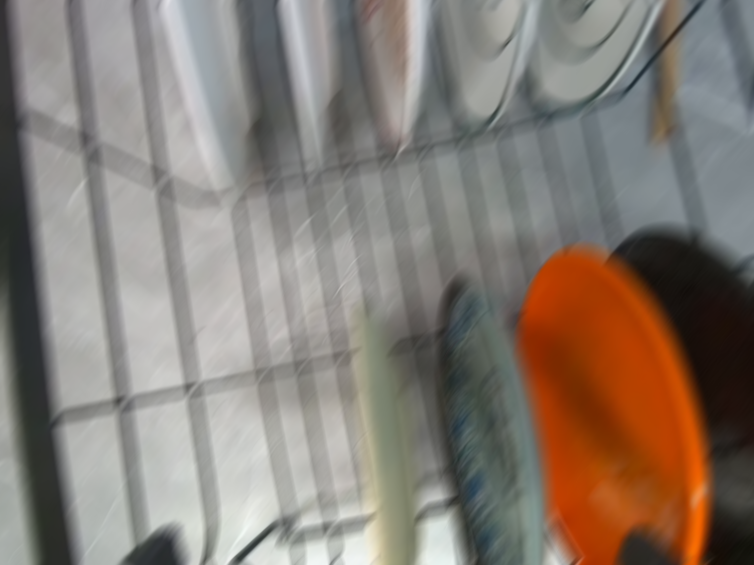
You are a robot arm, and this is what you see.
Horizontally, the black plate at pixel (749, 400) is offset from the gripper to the right.
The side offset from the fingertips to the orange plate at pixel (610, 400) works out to 10 centimeters right.
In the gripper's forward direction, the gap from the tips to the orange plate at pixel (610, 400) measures 10 centimeters.
